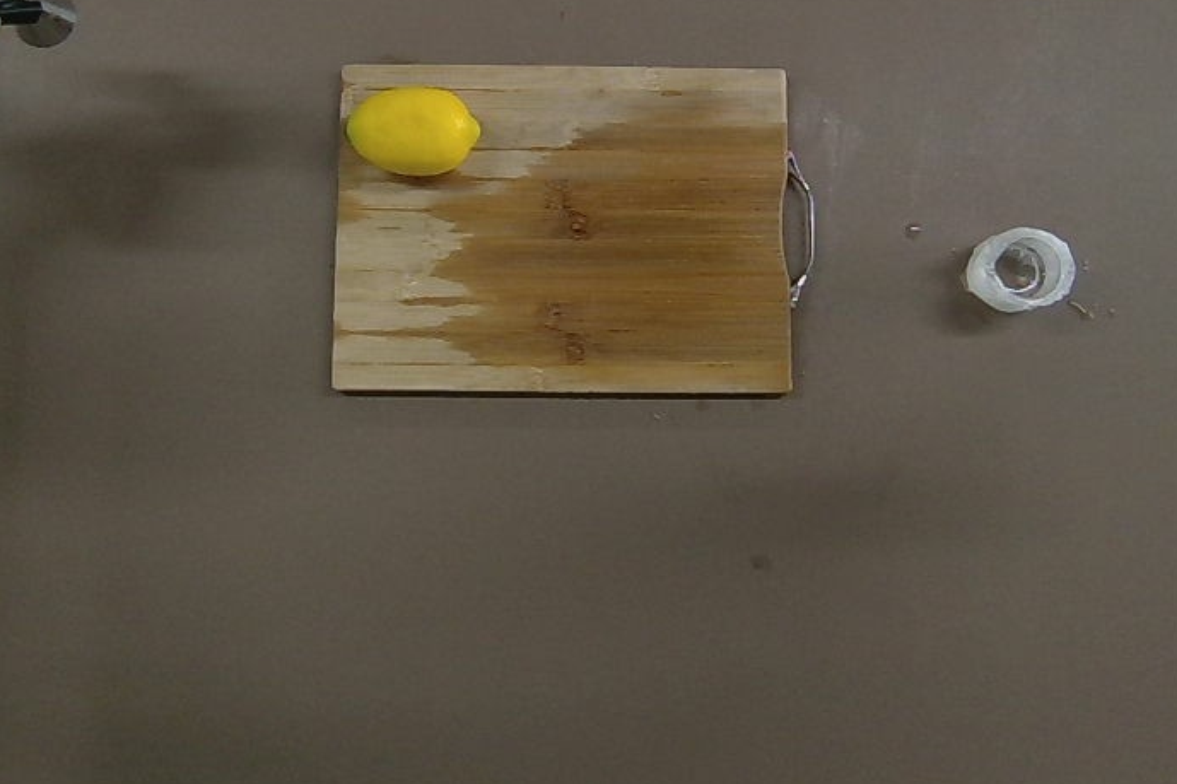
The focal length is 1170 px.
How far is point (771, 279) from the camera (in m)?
0.861
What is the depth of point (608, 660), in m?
0.844
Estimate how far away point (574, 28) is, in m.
0.901
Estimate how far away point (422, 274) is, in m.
0.861
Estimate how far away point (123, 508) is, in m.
0.850
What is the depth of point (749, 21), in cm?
90.1
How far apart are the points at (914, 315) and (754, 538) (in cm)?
20.5
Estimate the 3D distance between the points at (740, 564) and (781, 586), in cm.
3.3
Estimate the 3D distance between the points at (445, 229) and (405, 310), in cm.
6.6
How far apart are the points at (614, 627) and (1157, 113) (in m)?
0.565
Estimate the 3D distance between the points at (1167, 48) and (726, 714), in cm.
60.1
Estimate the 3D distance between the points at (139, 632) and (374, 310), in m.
0.285
